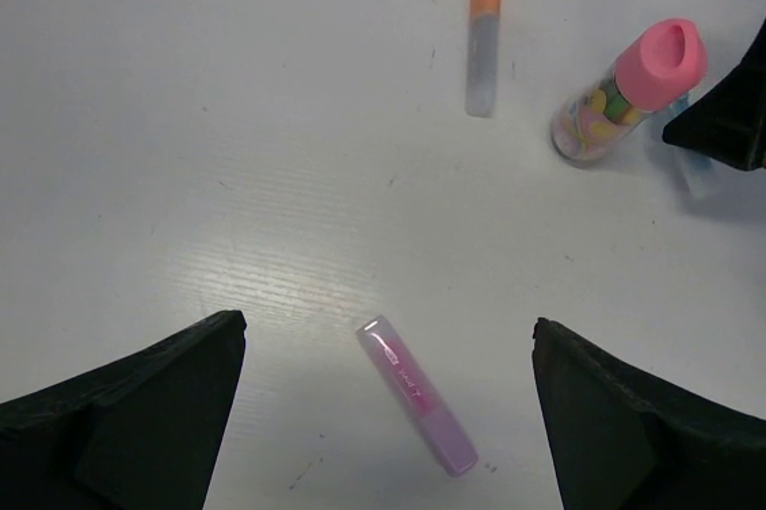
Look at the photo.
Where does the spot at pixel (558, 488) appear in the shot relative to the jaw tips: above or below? below
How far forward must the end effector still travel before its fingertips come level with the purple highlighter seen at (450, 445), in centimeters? approx. 5.0 centimeters
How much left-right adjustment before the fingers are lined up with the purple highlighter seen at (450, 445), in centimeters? 3.4 centimeters to the right
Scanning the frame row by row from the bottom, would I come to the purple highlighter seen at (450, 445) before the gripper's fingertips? yes
